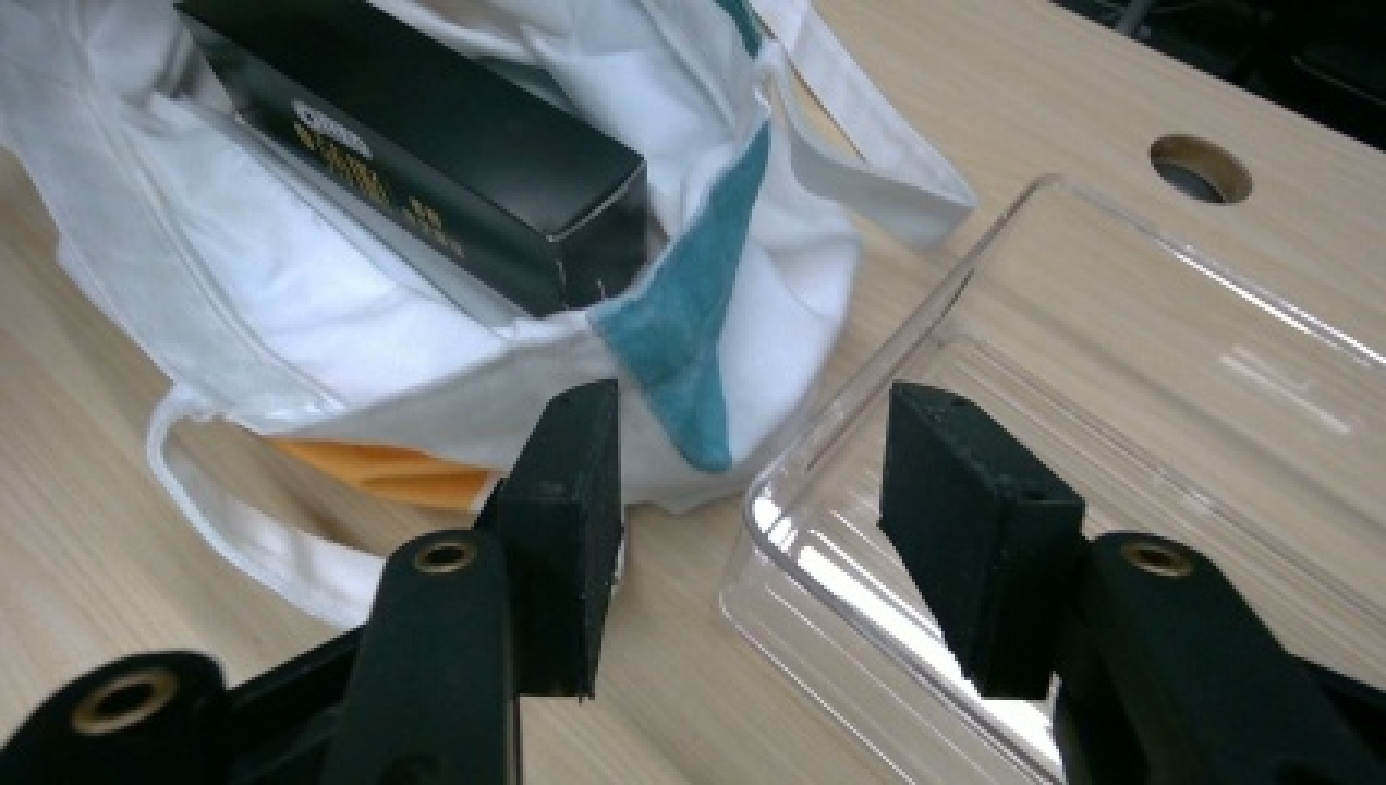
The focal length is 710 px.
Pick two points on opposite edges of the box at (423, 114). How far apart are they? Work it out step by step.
Actual size ≈ 6.5 cm
Endpoints: (370, 204), (459, 56)
Apparent size = sqrt((459 - 370)^2 + (204 - 56)^2) = 173 px
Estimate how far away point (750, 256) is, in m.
0.209
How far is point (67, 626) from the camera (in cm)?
20.0
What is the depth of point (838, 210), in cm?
25.9
